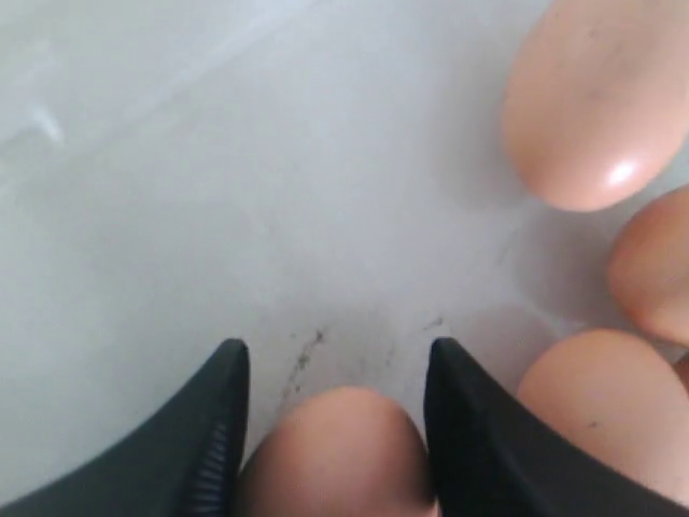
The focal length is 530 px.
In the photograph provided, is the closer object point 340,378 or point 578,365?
point 340,378

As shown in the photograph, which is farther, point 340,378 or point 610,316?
point 610,316

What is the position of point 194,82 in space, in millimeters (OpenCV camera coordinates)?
(-39, -41, 141)

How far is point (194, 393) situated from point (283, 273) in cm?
5.8

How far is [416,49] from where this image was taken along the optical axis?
155mm

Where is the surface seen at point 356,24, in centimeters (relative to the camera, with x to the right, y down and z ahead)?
(0.4, -6.0, 15.1)

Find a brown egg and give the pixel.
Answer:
(335, 458)

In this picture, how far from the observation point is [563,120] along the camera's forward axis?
0.402 feet

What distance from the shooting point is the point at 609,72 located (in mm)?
119

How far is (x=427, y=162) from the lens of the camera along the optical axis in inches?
6.08

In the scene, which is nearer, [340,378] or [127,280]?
[340,378]

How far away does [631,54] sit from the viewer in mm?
118

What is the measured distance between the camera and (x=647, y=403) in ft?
0.407

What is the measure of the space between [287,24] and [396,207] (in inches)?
2.32

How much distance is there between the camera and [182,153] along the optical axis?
0.139 metres

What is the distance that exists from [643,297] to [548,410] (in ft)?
0.125

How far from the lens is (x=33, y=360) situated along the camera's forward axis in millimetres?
129

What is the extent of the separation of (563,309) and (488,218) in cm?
3.7
